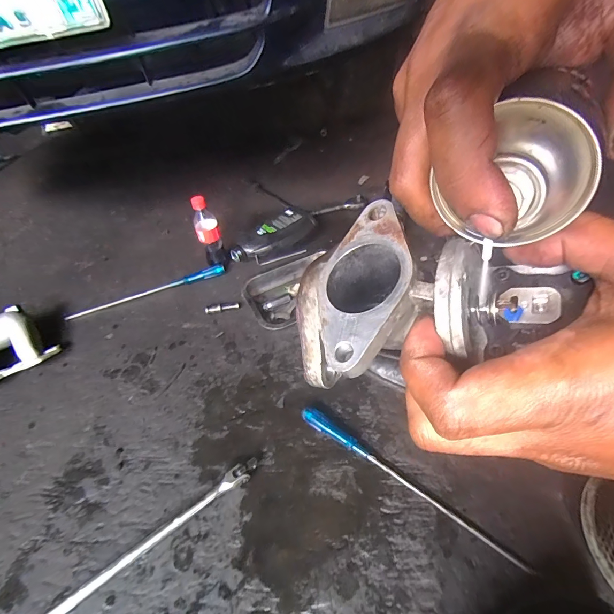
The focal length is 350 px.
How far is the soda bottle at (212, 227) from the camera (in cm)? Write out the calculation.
Edges: (199, 194), (224, 268)
Real span parallel to the image plane: about 19.5 cm
Span in pixels = sqrt((224 - 199)^2 + (268 - 194)^2) = 78 px
Distance = focal length * real span / span in pixels = 350 * 19.5 / 78 = 87.5 cm
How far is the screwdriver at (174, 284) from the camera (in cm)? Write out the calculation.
Edges: (66, 316), (225, 269)
Real span parallel to the image plane: about 41.5 cm
Span in pixels = sqrt((225 - 66)^2 + (316 - 269)^2) = 166 px
Distance = focal length * real span / span in pixels = 350 * 41.5 / 166 = 87.5 cm
